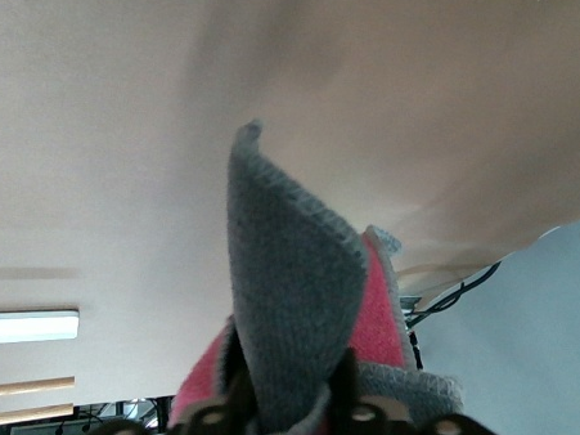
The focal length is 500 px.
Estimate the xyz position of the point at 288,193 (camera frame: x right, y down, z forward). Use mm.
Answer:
(0, -6, 125)

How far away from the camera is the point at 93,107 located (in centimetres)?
38.1

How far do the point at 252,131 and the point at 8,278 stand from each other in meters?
0.585

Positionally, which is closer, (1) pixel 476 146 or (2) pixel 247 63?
(2) pixel 247 63

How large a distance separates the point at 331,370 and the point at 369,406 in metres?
0.017

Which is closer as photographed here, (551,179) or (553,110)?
(553,110)

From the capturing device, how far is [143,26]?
1.056 feet

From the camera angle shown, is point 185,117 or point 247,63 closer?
point 247,63

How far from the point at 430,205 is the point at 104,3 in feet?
1.476

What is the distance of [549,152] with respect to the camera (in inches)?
21.76

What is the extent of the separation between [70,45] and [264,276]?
27.0cm

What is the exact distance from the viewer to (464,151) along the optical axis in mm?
518

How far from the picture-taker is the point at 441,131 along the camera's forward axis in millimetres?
479

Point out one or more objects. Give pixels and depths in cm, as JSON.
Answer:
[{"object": "cloth", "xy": [287, 267], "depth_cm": 12.8}]

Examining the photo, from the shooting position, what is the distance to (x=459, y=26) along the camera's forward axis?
1.172 ft

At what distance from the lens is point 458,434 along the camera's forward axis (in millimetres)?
107

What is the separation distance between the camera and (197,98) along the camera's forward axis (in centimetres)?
38.8

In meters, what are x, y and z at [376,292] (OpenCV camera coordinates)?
(0.035, 0.030, 0.201)
